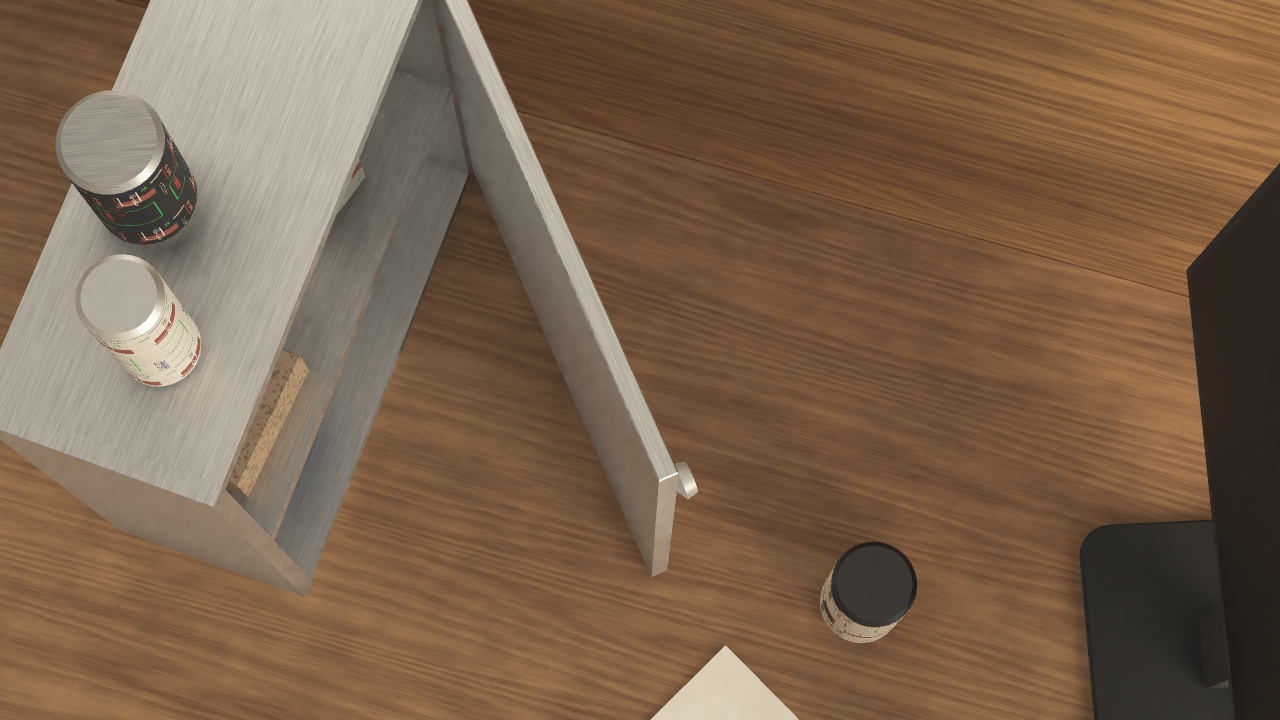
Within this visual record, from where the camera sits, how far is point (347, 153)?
1586 millimetres

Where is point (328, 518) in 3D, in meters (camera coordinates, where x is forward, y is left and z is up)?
(1.975, 0.254, -0.129)

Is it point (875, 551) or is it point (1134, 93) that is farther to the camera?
point (1134, 93)

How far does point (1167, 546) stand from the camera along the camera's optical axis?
1978 millimetres

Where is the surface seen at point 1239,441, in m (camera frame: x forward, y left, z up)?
(1.774, -0.440, -0.060)

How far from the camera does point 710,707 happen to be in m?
1.954

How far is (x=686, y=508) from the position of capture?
6.539ft

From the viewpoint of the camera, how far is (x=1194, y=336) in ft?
6.219

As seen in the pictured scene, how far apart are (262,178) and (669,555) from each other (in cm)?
56.0

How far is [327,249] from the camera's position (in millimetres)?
1799

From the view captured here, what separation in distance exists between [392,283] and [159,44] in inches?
17.95

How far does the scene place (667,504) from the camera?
164.4 cm

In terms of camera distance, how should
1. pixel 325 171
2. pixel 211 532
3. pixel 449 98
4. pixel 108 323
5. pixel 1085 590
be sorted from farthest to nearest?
pixel 1085 590
pixel 449 98
pixel 211 532
pixel 325 171
pixel 108 323

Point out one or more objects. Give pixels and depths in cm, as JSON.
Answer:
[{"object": "can", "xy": [126, 167], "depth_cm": 145.6}]

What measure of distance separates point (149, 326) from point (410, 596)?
1.966ft

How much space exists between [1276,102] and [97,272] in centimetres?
97.3

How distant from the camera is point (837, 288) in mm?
2035

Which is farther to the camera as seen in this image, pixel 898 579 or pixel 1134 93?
pixel 1134 93
